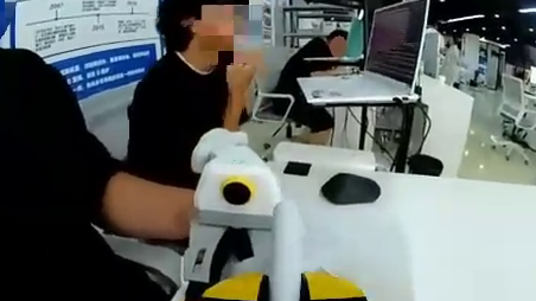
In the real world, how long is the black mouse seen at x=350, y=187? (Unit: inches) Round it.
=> That's around 4 in.
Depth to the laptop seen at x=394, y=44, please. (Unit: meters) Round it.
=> Looks like 0.58 m.
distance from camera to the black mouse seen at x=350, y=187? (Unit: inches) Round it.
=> That's 16 in.
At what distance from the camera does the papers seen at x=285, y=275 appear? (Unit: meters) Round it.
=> The camera is 0.10 m from the papers seen at x=285, y=275.
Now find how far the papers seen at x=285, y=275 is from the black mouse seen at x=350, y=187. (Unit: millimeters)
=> They're about 332 mm apart.
